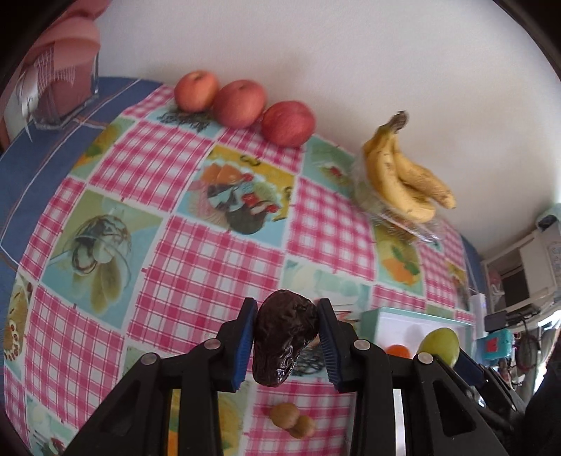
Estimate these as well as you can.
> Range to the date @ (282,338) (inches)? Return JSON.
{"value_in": 3.9}
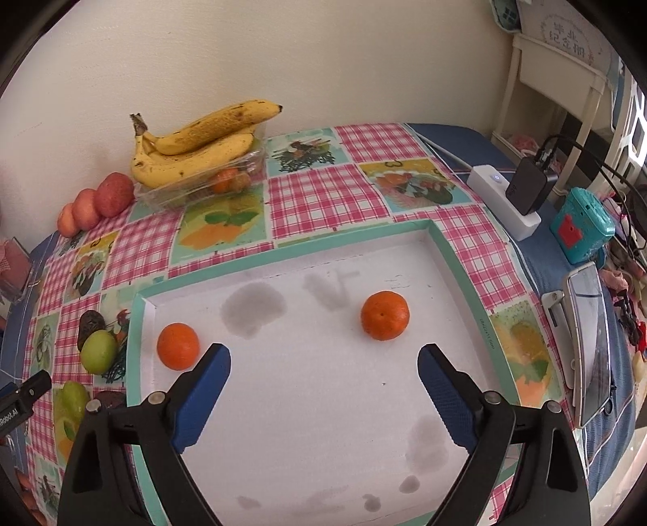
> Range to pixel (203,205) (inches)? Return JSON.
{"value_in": 11.3}
